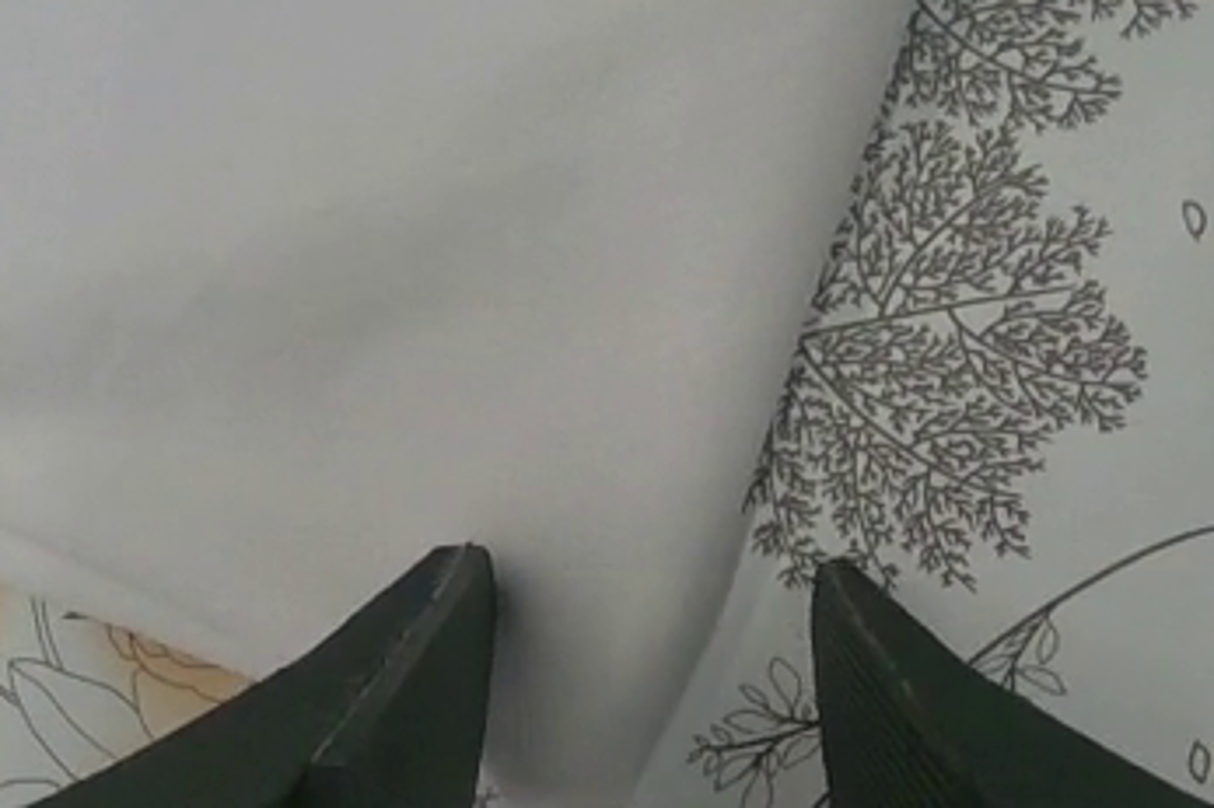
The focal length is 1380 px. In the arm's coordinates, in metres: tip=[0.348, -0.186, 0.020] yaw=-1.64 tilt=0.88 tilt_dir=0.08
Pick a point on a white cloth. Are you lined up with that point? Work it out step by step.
White cloth: at (236, 68)
Where the gripper would land, going straight down: (650, 574)
Offset right in the image ≈ -0.048 m
Offset up in the image ≈ 0.057 m
Image right, in the arm's axes = (cos(yaw), sin(yaw)) = (cos(-1.64), sin(-1.64)) = (-0.069, -0.998)
Image up, in the arm's axes = (-sin(yaw), cos(yaw)) = (0.998, -0.069)
Move = offset right × image right + offset up × image up = -0.048 × (-0.069, -0.998) + 0.057 × (0.998, -0.069) = (0.060, 0.044) m
New position = tip + move = (0.348, -0.186) + (0.060, 0.044) = (0.408, -0.142) m
Length of the move = √(0.060² + 0.044²) = 0.074 m
Lined up (within 0.02 m)? 0.074 ≥ 0.02, so no
